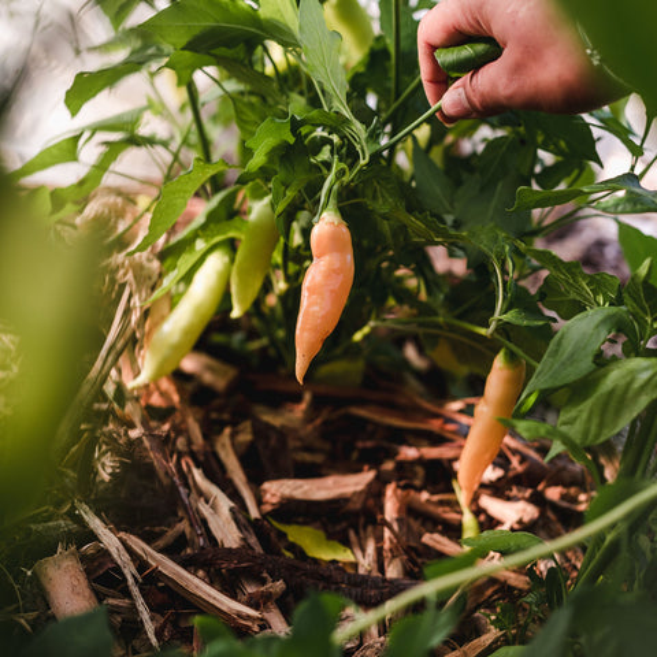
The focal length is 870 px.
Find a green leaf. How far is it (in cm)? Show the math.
Position in the image: (575, 192)
Edge pixels: (515, 203), (639, 182)
Size in the image = √((639 − 515)² + (203 − 182)²) = 126 px
Real size ≈ 6.5 cm
Distance from the camera = focal length × real size / size in the image = 870 × 6.5 / 126 = 44.9 cm
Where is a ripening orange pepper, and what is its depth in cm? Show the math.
Position in the image: (323, 288)
Edge pixels: (301, 382), (338, 212)
Size in the image = √((338 − 301)² + (382 − 212)²) = 174 px
Real size ≈ 9.4 cm
Distance from the camera = focal length × real size / size in the image = 870 × 9.4 / 174 = 47.0 cm
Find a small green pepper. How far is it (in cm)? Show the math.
Position in the image: (186, 318)
Edge pixels: (132, 389), (229, 249)
Size in the image = √((229 − 132)² + (389 − 249)²) = 170 px
Real size ≈ 11.4 cm
Distance from the camera = focal length × real size / size in the image = 870 × 11.4 / 170 = 58.3 cm
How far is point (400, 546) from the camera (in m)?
0.551
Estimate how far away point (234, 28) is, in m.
0.511
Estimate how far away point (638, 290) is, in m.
0.416
